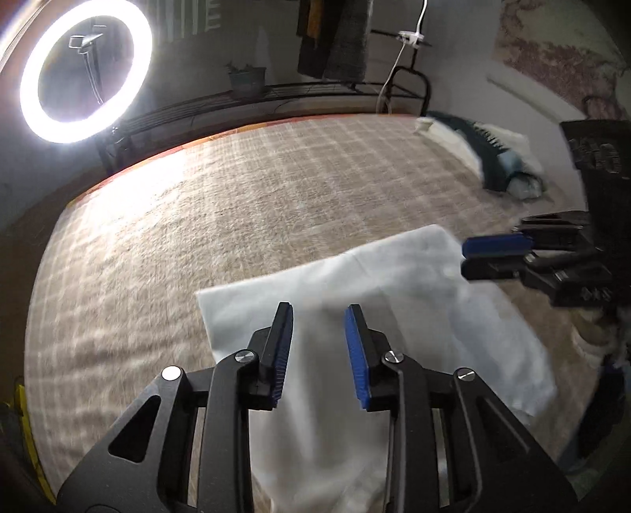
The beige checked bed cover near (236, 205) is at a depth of 25 cm.
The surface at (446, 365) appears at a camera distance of 14 cm.
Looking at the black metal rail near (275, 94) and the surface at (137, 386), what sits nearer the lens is the surface at (137, 386).
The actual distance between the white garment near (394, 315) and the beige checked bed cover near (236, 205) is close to 19 cm.
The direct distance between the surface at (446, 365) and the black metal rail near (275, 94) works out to 100 cm.
